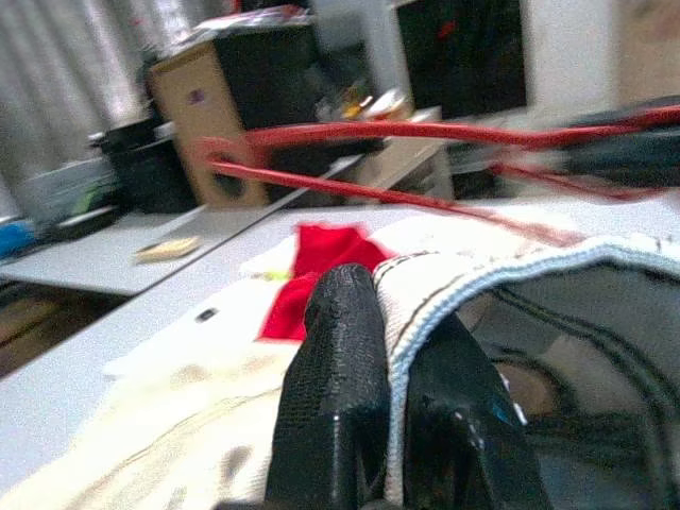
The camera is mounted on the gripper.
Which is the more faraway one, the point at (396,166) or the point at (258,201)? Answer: point at (396,166)
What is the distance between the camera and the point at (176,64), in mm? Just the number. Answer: 885
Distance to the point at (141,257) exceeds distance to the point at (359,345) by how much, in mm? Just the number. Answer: 791
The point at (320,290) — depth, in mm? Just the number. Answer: 79
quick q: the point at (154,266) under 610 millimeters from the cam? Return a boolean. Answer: False
